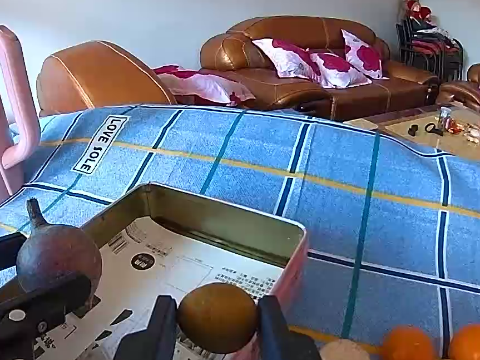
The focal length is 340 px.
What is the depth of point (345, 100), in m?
2.02
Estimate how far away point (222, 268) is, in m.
0.26
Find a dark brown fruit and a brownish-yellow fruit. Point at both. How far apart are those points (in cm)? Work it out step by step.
Dark brown fruit: at (53, 250), depth: about 15.5 cm
Brownish-yellow fruit: at (217, 315), depth: about 11.2 cm
Difference across the image: about 8.2 cm
Depth difference = 15.5 - 11.2 = 4.3 cm
Straight-line distance = sqrt(difference across the image^2 + depth difference^2) = sqrt(8.2^2 + 4.3^2) = 9.3 cm
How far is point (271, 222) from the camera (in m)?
0.24
